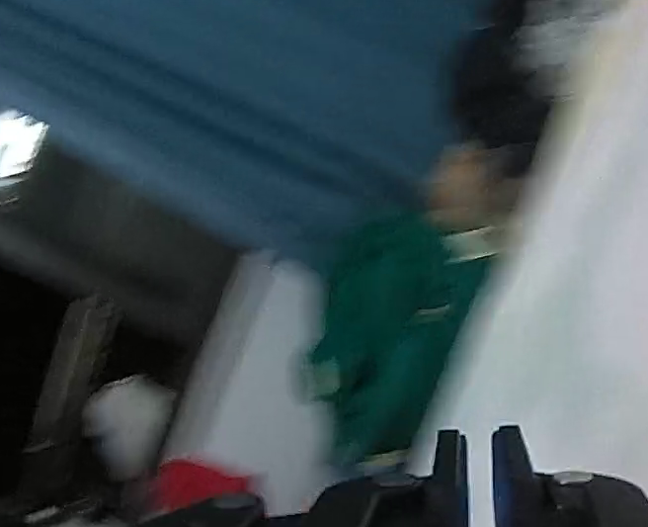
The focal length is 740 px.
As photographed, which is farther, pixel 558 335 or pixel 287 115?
pixel 287 115

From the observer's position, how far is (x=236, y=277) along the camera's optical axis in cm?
171.7

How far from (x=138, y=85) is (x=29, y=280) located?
2.315ft

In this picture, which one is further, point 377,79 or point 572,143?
point 377,79

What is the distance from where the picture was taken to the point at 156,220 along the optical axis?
1875mm

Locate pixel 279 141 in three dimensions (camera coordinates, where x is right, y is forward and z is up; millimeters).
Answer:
(-104, 1615, 268)

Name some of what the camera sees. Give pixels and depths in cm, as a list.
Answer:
- green cloth [400, 310]: 125.3 cm

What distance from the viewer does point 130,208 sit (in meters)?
1.875

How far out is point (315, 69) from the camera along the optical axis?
1.603 m

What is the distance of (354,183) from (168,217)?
0.532m

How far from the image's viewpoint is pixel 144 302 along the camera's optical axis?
6.282 ft

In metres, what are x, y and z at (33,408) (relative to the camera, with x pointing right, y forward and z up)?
(-0.887, 2.054, -0.418)

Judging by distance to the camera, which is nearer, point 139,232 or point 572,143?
point 572,143

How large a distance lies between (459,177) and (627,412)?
115.6cm

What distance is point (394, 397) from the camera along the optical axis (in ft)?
3.849

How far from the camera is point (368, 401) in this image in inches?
48.30

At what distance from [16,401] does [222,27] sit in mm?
1249

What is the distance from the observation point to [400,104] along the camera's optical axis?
1.613 meters
